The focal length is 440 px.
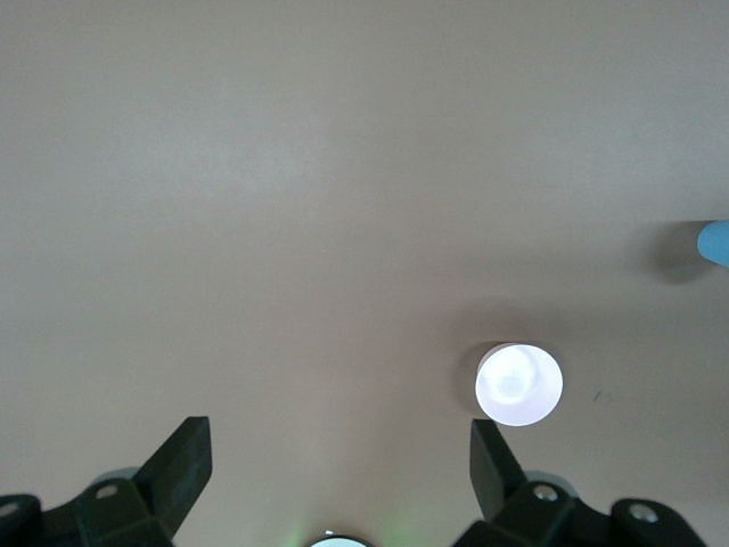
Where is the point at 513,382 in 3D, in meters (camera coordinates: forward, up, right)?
(0.646, -0.152, 0.213)

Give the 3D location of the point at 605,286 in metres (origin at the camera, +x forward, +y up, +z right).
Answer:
(0.621, -0.012, 0.336)

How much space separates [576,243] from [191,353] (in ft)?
1.894

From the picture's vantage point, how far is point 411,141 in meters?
0.595

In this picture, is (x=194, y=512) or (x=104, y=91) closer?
(x=104, y=91)

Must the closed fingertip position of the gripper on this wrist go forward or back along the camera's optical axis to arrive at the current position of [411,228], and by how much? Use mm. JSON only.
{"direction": "forward", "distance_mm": 450}

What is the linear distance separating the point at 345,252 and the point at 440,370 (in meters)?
0.222

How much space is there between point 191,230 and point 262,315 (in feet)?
0.510

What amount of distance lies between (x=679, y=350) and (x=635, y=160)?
0.925ft

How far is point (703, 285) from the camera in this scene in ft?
2.022

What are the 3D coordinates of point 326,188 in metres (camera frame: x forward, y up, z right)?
(0.609, 0.124, -0.057)

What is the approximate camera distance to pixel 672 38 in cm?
56.5

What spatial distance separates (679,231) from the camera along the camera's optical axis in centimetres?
60.5

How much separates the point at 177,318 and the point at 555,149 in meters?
0.583

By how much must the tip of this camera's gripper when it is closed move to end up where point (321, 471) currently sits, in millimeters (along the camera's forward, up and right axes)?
(517, -236, -61)

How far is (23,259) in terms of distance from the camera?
0.637 meters

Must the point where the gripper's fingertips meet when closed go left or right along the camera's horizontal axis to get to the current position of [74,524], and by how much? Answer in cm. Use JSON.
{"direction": "left", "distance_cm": 5.8}

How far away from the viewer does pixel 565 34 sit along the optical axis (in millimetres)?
567

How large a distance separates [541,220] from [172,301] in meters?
0.538

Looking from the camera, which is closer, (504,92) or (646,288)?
(504,92)

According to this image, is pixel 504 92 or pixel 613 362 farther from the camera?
pixel 613 362

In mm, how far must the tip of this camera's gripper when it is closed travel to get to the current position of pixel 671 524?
104

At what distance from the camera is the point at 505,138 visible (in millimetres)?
591

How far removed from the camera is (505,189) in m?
0.602

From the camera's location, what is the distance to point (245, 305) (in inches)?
25.17
